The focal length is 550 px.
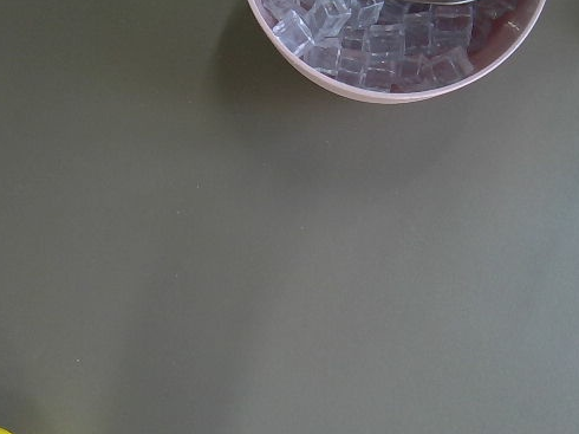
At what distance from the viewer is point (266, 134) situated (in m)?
0.421

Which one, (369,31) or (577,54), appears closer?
(369,31)

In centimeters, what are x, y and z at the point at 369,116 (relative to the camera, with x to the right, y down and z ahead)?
(6.2, -7.8, 42.2)

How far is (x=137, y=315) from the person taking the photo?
410 mm

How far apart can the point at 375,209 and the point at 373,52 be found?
0.117 m

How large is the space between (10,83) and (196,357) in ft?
0.847

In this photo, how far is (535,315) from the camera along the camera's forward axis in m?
0.408

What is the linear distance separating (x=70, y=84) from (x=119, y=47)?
4.8 cm

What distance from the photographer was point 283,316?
409 millimetres

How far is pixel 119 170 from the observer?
419 millimetres

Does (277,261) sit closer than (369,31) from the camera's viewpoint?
No

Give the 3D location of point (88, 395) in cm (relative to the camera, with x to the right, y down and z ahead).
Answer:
(-14.7, 13.0, 40.5)

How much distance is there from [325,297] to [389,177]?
4.05 inches

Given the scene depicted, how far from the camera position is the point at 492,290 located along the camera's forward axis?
410mm

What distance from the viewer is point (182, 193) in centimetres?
41.8

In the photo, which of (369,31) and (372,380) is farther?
(372,380)

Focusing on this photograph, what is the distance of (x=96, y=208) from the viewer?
41.7 centimetres

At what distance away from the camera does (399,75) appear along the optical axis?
1.186 feet

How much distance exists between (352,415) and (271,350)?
0.075 meters

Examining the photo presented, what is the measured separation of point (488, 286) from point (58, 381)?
1.068ft

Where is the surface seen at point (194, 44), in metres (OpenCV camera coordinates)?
(-0.075, -0.137, 0.428)
